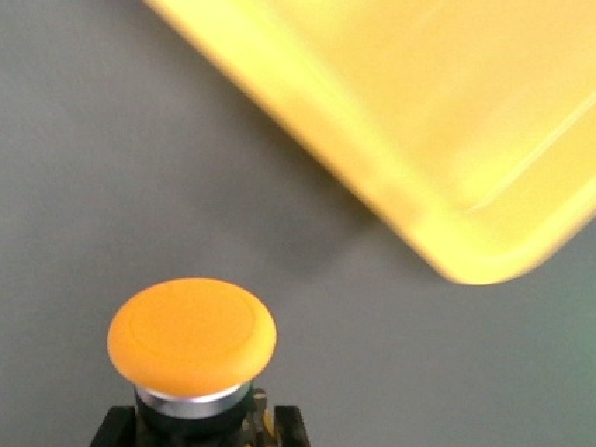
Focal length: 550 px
Prompt: Depth estimate for the yellow tray at pixel (x=473, y=66), please. Give it in inches.
Response: Approximately 9 inches

Prompt: Depth estimate for the yellow button at pixel (x=191, y=338), please. Give it in inches.
Response: Approximately 5 inches

